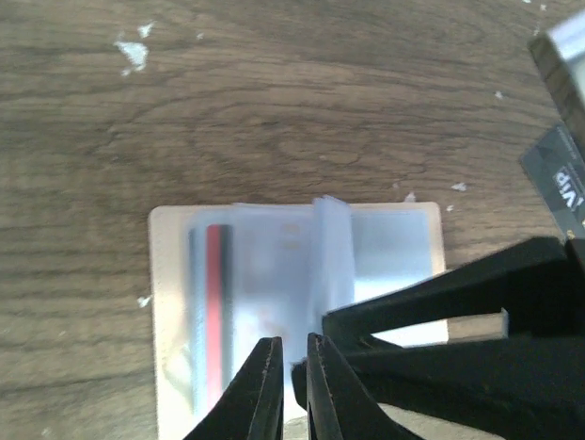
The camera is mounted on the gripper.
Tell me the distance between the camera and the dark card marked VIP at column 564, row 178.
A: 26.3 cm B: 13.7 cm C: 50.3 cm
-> A
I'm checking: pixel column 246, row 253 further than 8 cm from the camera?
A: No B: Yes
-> B
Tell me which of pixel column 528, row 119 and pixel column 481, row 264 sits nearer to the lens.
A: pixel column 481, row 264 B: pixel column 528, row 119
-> A
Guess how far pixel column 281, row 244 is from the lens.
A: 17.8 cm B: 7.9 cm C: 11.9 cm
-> A
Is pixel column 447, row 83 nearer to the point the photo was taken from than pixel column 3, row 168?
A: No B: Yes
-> A
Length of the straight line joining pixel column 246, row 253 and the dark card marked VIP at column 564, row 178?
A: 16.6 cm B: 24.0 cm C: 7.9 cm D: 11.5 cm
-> B
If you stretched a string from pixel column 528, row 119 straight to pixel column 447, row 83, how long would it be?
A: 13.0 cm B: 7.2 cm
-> B
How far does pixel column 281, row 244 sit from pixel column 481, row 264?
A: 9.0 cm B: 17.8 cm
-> A
